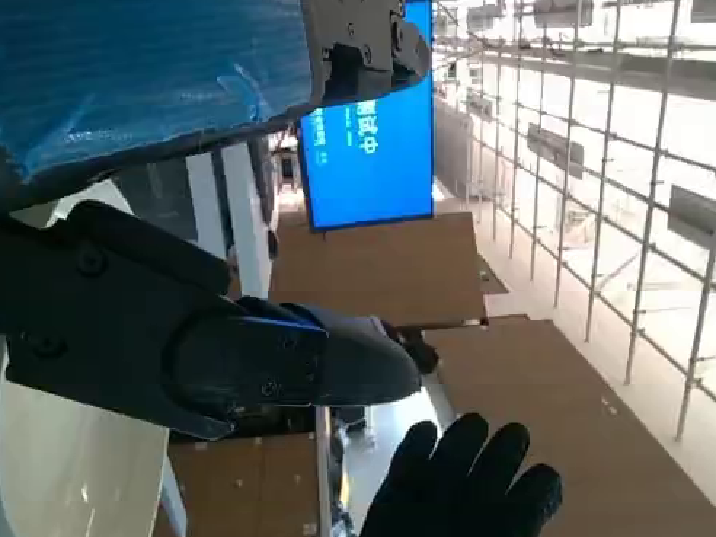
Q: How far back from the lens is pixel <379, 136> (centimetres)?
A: About 147.6 centimetres
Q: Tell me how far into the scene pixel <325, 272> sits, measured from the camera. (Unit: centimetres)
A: About 400.1 centimetres
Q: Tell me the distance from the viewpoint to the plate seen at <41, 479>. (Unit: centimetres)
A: About 34.1 centimetres
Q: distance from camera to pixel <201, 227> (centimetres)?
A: About 134.2 centimetres
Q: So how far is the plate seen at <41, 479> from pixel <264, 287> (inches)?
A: About 45.2 inches
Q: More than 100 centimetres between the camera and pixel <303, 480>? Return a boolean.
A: True
